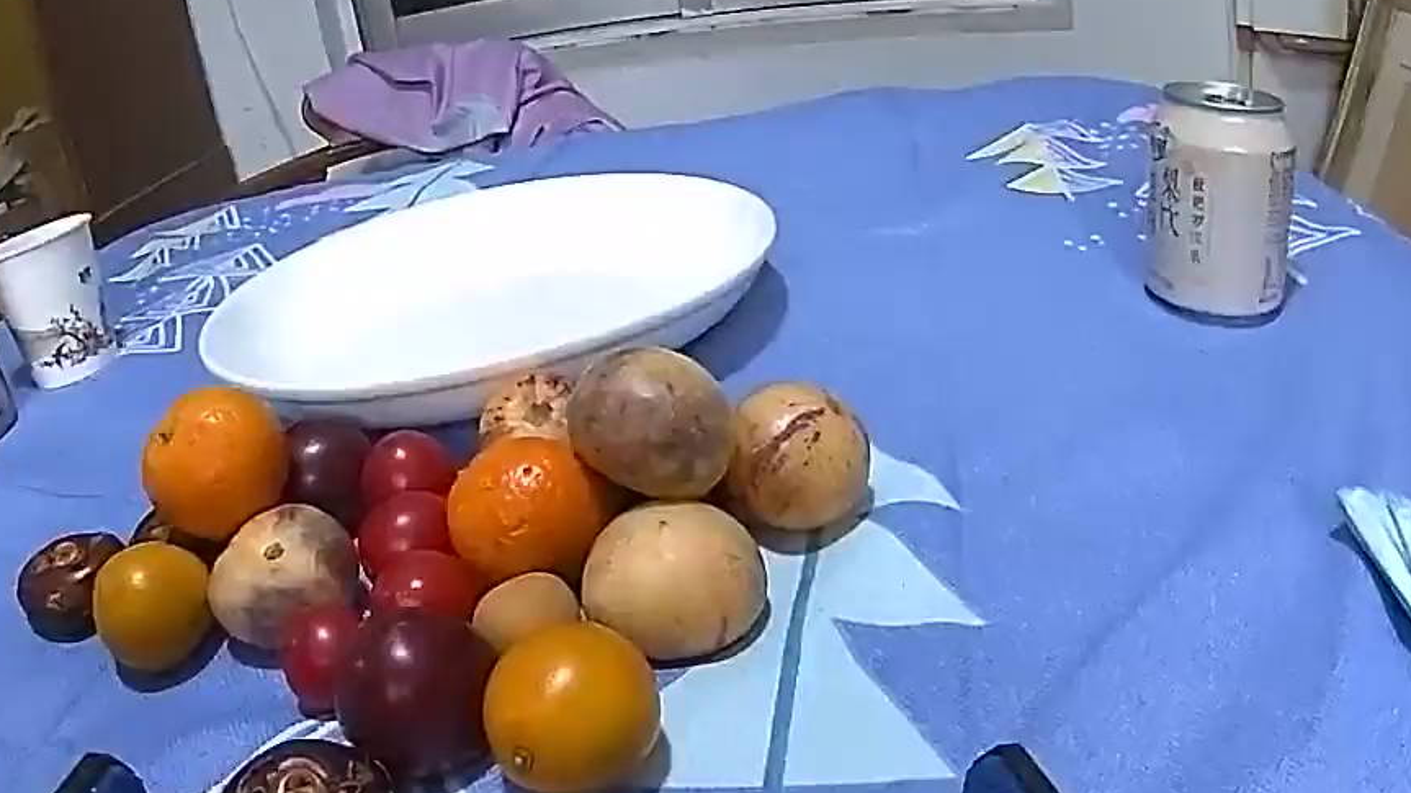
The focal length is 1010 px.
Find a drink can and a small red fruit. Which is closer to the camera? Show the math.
Drink can: at (1222, 154), depth: about 31.0 cm
Small red fruit: at (432, 582), depth: about 25.4 cm
Depths: 25.4 < 31.0
Closer to the camera: small red fruit
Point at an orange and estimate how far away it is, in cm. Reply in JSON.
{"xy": [213, 463], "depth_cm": 28.2}
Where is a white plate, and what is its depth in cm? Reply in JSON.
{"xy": [404, 316], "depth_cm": 47.5}
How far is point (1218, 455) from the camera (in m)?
0.269
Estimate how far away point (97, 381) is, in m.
0.507
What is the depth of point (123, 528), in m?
0.359
